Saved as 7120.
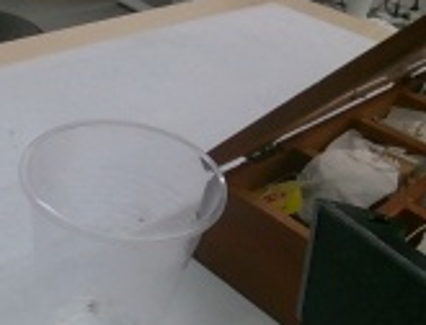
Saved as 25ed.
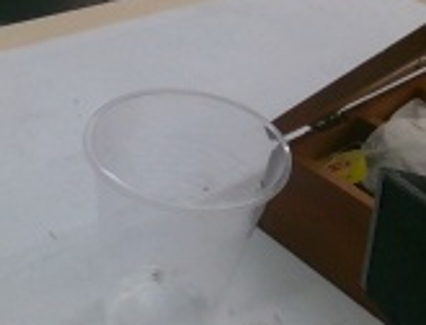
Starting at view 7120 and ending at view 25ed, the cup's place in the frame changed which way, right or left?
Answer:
right
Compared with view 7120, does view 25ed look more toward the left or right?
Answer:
left
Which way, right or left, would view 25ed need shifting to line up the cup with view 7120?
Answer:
left
